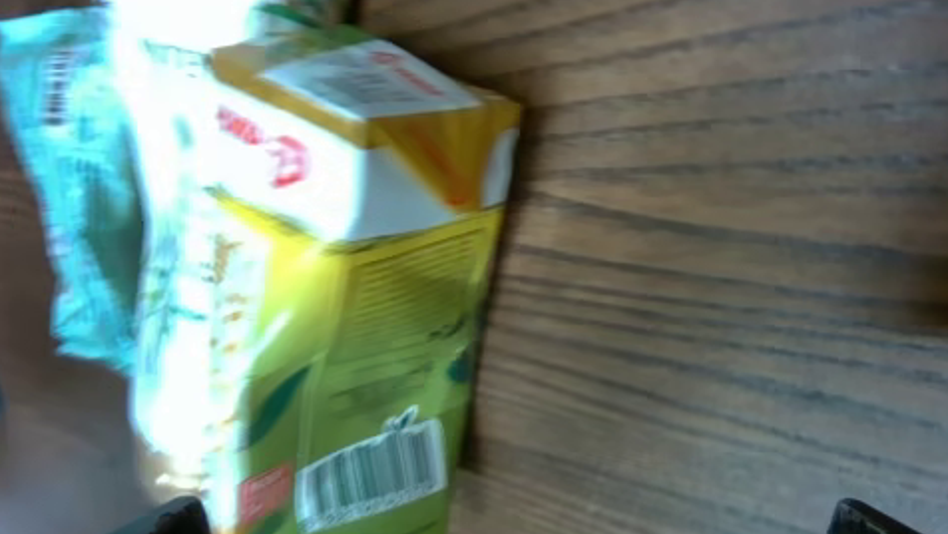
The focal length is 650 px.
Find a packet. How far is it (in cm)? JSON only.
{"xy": [357, 158], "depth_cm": 10.5}
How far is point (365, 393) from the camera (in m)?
0.146
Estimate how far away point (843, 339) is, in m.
0.121
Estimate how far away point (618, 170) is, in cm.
13.4
